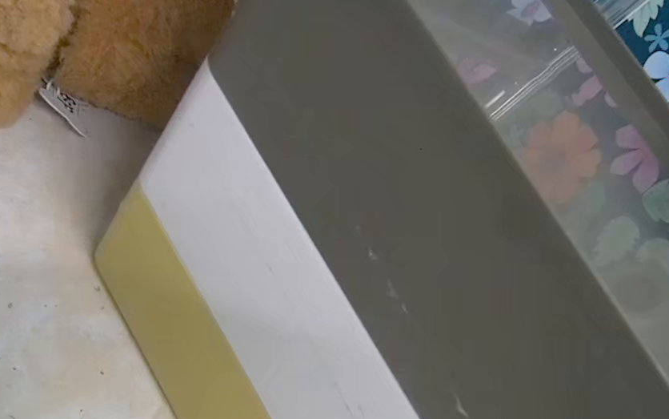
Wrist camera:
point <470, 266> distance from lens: 152 mm
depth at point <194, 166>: 215 mm
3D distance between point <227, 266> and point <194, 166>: 40 mm
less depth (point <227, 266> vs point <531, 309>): Point <531, 309>
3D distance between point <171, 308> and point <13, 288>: 84 mm
